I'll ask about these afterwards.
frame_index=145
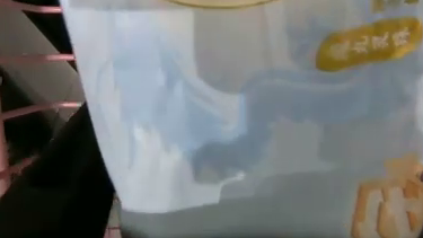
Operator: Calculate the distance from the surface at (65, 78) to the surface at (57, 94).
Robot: roughly 1.2 inches
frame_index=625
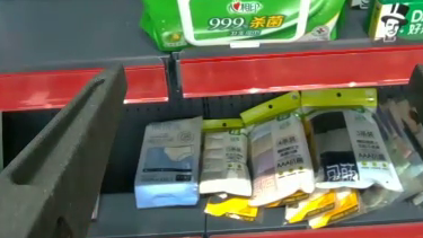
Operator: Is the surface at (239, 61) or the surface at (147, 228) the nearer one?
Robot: the surface at (239, 61)
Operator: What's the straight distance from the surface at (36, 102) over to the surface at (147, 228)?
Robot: roughly 15.2 inches
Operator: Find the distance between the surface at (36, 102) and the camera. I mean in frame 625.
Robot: roughly 16.1 inches
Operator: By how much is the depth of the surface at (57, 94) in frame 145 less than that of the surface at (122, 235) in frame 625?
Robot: 3.9 inches
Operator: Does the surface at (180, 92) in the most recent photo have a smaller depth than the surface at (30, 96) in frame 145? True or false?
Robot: true
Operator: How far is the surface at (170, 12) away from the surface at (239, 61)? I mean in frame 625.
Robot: roughly 3.3 inches
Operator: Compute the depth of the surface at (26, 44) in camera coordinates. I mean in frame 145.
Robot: roughly 22.9 inches
